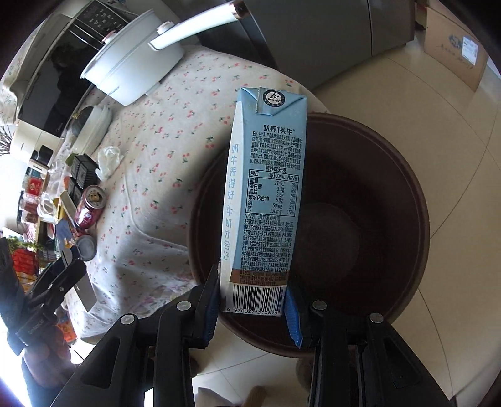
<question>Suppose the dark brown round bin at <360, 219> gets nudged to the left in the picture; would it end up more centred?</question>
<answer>Yes</answer>
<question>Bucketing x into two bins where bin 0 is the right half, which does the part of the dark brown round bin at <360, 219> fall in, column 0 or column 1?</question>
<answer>Column 0</answer>
